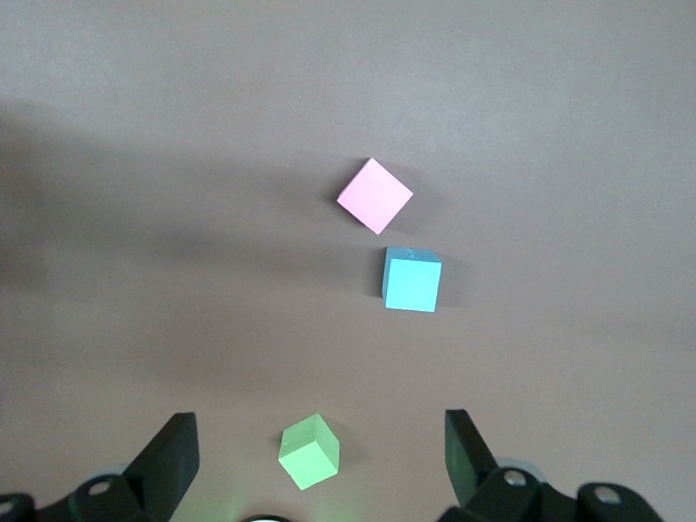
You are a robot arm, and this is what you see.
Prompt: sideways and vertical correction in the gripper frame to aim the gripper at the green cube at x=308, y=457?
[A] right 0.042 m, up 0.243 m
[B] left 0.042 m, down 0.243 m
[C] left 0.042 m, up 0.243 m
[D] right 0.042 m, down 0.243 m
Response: B

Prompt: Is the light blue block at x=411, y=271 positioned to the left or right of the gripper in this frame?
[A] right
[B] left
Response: A

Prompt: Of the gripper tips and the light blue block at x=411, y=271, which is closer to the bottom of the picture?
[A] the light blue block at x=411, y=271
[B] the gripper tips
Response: B

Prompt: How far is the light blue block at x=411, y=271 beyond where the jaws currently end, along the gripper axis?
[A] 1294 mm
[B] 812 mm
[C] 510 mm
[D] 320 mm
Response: D

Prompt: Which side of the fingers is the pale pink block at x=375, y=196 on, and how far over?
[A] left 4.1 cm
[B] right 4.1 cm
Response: B

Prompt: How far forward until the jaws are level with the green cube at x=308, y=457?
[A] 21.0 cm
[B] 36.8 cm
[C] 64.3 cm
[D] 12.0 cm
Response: B

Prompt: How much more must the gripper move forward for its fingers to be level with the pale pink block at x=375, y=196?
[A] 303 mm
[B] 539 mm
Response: A

